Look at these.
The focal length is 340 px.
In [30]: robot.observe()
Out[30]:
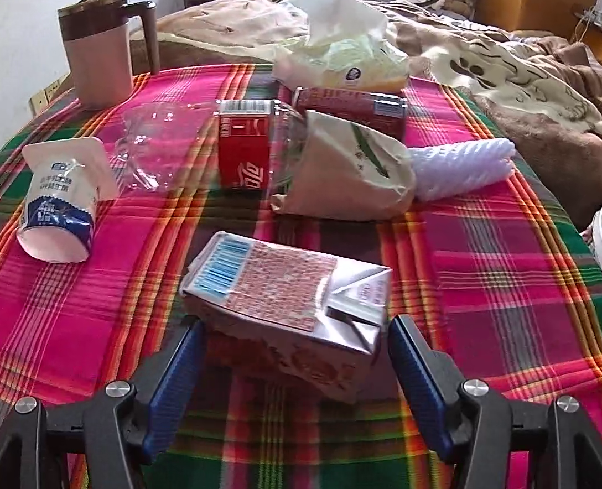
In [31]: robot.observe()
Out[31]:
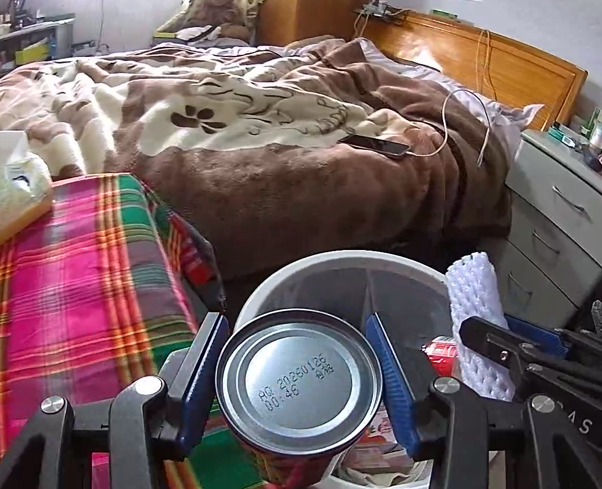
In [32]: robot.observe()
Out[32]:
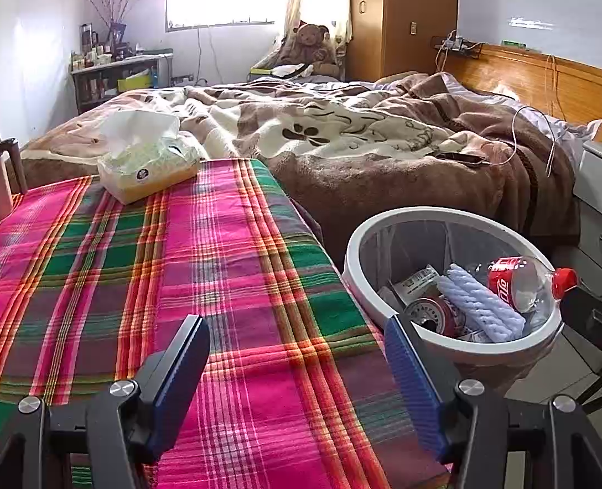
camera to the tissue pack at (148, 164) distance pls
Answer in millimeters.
413 mm

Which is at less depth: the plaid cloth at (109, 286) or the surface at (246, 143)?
the plaid cloth at (109, 286)

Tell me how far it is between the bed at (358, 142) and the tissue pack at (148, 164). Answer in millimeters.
610 mm

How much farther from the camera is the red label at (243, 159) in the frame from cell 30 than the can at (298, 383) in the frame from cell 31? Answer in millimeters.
99 mm

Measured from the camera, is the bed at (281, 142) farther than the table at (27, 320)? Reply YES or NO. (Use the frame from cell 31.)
YES

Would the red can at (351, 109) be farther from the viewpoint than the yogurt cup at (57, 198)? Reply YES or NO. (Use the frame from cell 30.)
YES

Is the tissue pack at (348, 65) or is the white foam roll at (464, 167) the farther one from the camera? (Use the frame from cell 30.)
the tissue pack

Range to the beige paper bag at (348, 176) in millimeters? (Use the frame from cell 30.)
175 mm

